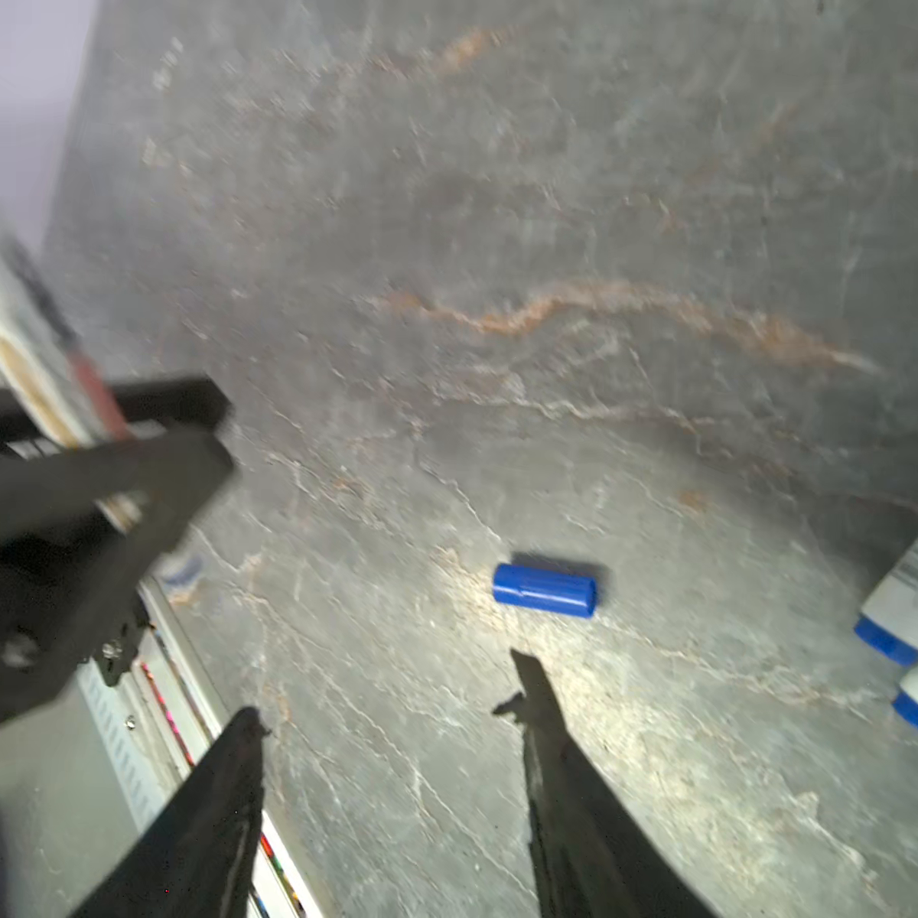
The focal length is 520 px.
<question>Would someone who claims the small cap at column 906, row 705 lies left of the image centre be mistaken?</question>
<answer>Yes</answer>
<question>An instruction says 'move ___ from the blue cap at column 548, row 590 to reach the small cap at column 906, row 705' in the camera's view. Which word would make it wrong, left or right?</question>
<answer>Left</answer>
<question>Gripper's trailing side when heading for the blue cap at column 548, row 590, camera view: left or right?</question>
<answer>Left</answer>
